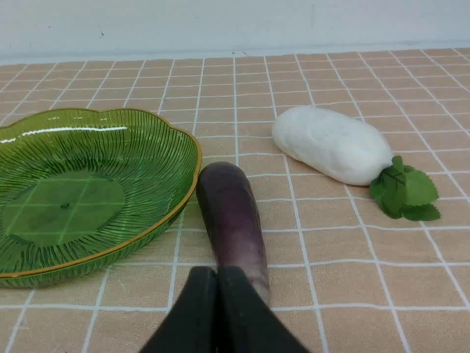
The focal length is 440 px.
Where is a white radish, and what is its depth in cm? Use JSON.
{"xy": [326, 138], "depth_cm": 39.8}
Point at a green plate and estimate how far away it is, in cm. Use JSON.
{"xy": [47, 195], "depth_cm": 41.4}
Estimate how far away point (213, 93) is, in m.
0.60
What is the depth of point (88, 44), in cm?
73.6
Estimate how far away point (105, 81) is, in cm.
66.0
